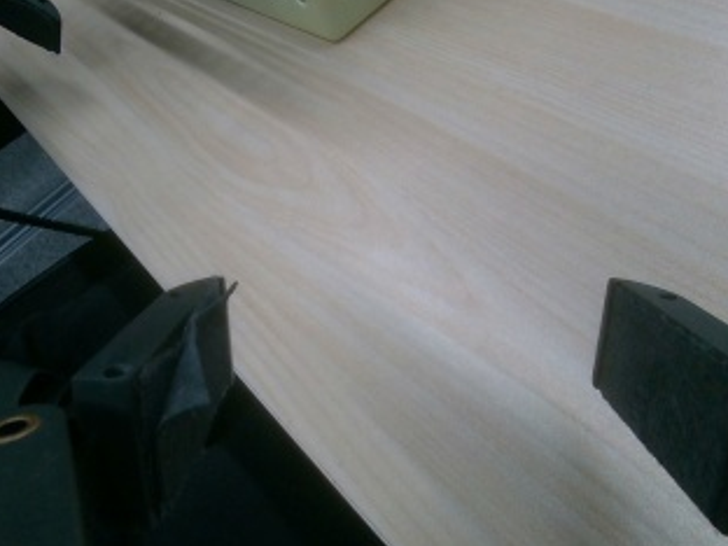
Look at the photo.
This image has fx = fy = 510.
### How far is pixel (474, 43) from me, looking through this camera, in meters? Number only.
0.204

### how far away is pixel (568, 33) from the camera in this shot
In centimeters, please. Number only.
19.4

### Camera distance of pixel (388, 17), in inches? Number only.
8.9

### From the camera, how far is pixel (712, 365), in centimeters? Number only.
6.7

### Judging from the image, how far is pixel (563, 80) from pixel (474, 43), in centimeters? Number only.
4.2

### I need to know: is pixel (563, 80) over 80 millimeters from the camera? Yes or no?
yes

